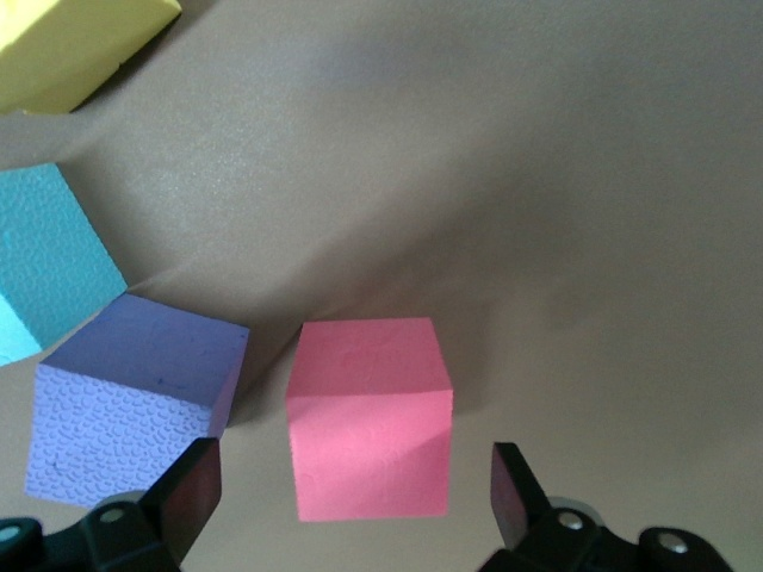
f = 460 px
Considering the light blue block at (60, 274) and the pink block at (370, 393), the object farther from the gripper's fingertips is the light blue block.
Looking at the image, the light blue block at (60, 274) is positioned relative to the purple block at (141, 384) in this vertical direction: up.
To place the purple block at (141, 384) at the pink block at (370, 393), the robot would have to move it horizontally to the right in the image.
